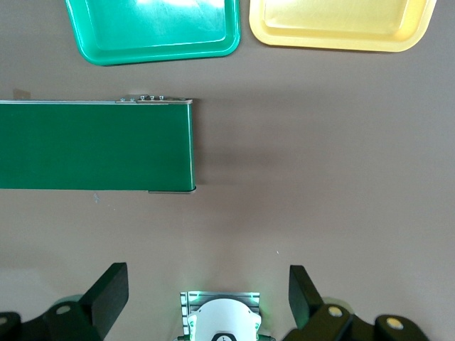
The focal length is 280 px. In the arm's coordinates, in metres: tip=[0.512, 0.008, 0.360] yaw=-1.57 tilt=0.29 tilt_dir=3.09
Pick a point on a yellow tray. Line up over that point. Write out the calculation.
Yellow tray: pixel (365, 25)
Going straight down, the gripper lands at: (223, 125)
Gap right in the image ≈ 0.225 m
Gap up in the image ≈ 0.159 m
Image right, in the arm's axes = (cos(yaw), sin(yaw)) = (cos(-1.57), sin(-1.57)) = (0.001, -1.000)
Image up, in the arm's axes = (-sin(yaw), cos(yaw)) = (1.000, 0.001)
Move = gap right * image right + gap up * image up = 0.225 * (0.001, -1.000) + 0.159 * (1.000, 0.001) = (0.159, -0.225) m
New position = tip + move = (0.512, 0.008) + (0.159, -0.225) = (0.671, -0.217) m
Distance to move = sqrt(0.159^2 + (-0.225)^2) = 0.276 m
Lined up before the move (within 0.02 m)? 0.276 >= 0.02, so no
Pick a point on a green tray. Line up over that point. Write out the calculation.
Green tray: pixel (130, 31)
Going straight down, the gripper lands at: (223, 125)
Gap right in the image ≈ -0.145 m
Gap up in the image ≈ 0.154 m
Image right, in the arm's axes = (cos(yaw), sin(yaw)) = (cos(-1.57), sin(-1.57)) = (0.001, -1.000)
Image up, in the arm's axes = (-sin(yaw), cos(yaw)) = (1.000, 0.001)
Move = gap right * image right + gap up * image up = -0.145 * (0.001, -1.000) + 0.154 * (1.000, 0.001) = (0.154, 0.145) m
New position = tip + move = (0.512, 0.008) + (0.154, 0.145) = (0.666, 0.153) m
Distance to move = sqrt(0.154^2 + 0.145^2) = 0.212 m
Lined up before the move (within 0.02 m)? 0.212 >= 0.02, so no
